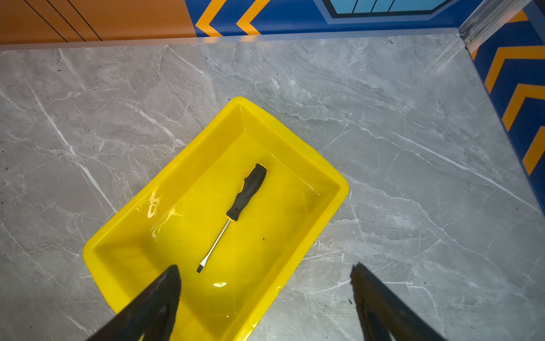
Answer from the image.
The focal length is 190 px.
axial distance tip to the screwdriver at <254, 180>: 6.6 in.
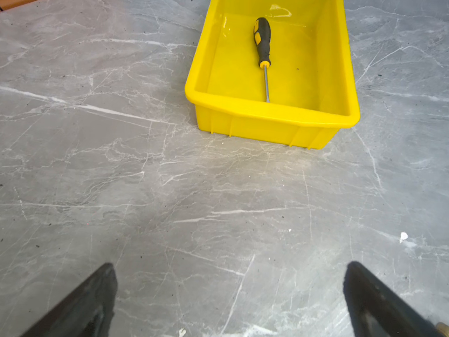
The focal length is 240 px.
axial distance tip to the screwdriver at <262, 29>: 12.8 in.
